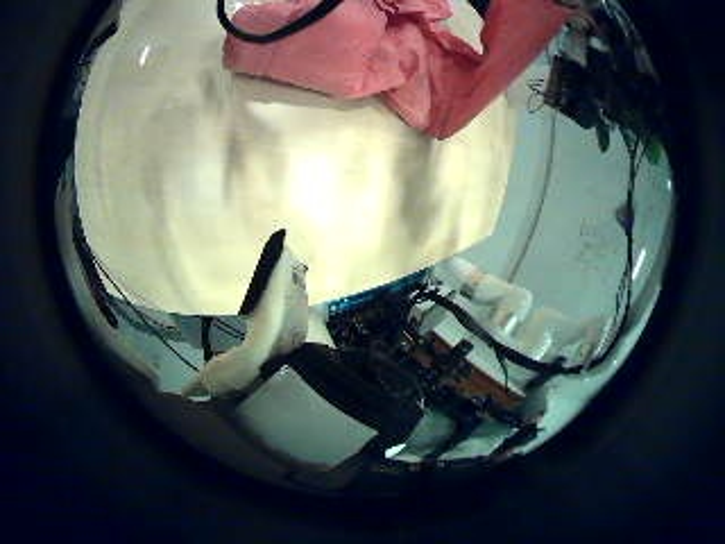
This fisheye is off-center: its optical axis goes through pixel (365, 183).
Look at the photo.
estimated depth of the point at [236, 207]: 6.5 inches.
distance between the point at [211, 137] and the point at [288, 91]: 3.8 inches.
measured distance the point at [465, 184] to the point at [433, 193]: 5.2 inches.
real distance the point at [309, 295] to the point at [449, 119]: 14.1 inches.
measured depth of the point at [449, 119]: 9.3 inches.
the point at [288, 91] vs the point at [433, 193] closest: The point at [288, 91].
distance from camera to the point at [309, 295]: 9.6 inches.
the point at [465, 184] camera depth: 15.7 inches.
